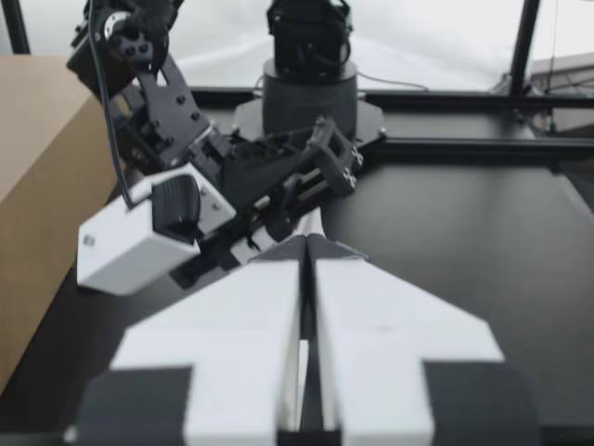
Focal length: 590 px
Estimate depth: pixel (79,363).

About 465 mm from the camera.

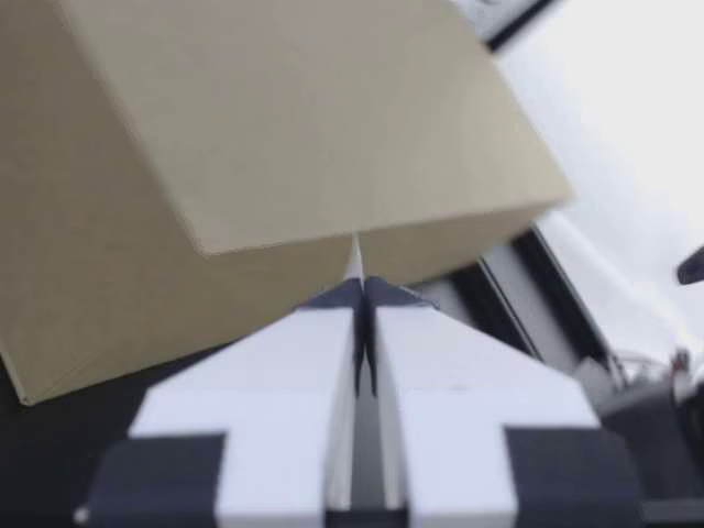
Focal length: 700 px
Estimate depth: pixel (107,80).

About 234 mm from the camera.

